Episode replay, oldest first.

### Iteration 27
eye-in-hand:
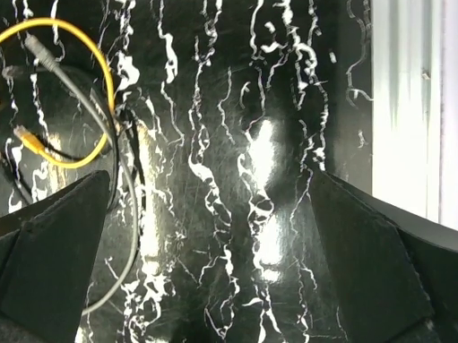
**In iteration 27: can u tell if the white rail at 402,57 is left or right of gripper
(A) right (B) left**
A


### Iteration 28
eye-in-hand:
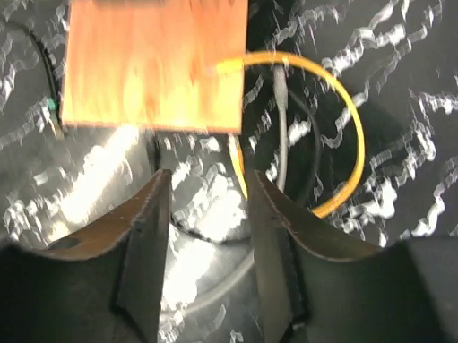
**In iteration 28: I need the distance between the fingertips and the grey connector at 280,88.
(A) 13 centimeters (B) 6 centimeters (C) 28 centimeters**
C

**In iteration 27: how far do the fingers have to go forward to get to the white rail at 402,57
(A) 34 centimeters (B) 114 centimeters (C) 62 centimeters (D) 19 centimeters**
D


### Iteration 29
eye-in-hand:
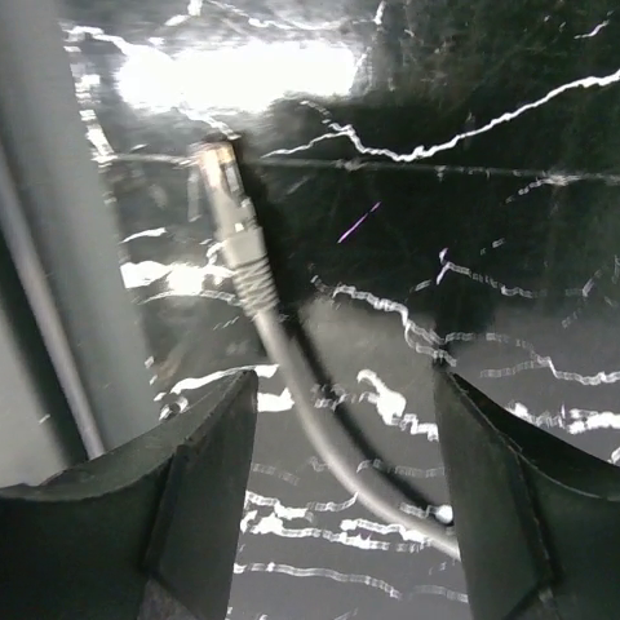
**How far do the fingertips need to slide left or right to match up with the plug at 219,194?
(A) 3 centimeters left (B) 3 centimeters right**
A

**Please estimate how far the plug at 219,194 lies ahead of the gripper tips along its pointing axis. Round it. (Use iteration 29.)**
2 centimeters

